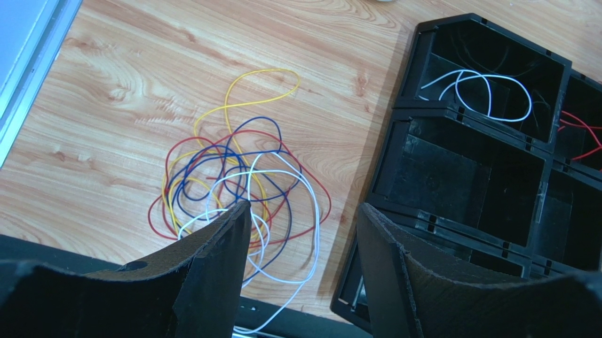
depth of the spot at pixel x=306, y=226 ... 14.0 in
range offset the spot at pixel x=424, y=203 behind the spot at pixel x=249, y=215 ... 9.6 in
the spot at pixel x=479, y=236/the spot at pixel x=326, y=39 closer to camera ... the spot at pixel x=479, y=236
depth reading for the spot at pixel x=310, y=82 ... 14.7 in
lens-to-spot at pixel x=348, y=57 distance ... 15.2 in
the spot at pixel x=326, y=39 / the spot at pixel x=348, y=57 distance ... 1.4 in
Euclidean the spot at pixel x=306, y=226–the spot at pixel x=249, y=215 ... 8.7 in
